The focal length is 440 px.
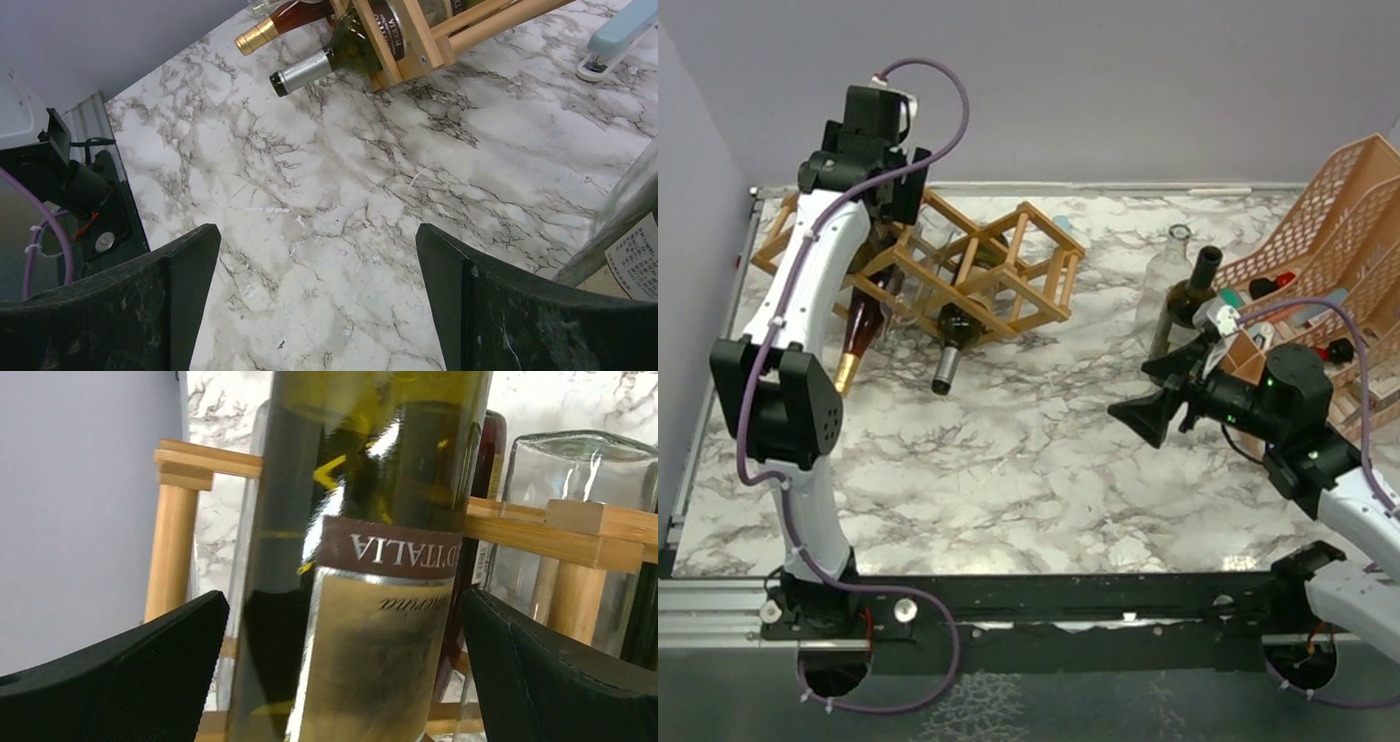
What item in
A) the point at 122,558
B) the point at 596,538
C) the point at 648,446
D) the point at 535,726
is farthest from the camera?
the point at 122,558

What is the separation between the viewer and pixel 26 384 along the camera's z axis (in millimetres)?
356

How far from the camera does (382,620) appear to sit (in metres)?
0.128

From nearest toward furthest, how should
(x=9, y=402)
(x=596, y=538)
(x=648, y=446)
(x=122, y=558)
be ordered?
(x=596, y=538) < (x=648, y=446) < (x=9, y=402) < (x=122, y=558)

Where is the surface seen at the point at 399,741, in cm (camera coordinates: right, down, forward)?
(2.3, 5.9, 14.0)

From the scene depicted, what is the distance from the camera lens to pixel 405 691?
0.137 meters

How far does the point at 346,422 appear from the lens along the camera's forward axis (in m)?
0.121

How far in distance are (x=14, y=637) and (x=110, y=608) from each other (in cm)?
8.2

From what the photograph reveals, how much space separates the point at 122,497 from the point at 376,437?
377mm

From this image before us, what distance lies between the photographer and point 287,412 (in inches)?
5.12

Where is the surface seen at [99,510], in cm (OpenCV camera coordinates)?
(-20.7, -4.2, 41.2)

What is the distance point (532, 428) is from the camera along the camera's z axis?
32.5 cm

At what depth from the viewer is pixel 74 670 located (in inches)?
3.34

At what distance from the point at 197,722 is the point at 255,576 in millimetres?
45

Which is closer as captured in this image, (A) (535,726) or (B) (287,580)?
(A) (535,726)

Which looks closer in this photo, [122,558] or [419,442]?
[419,442]

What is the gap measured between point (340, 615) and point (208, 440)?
380 millimetres

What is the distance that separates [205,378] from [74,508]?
0.596 feet

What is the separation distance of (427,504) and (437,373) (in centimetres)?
3.8

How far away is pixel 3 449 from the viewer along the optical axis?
342 millimetres

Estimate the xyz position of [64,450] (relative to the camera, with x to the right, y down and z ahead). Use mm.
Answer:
(-222, -89, 383)

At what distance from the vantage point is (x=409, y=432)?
4.79 inches

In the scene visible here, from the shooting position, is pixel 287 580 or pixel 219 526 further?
pixel 219 526
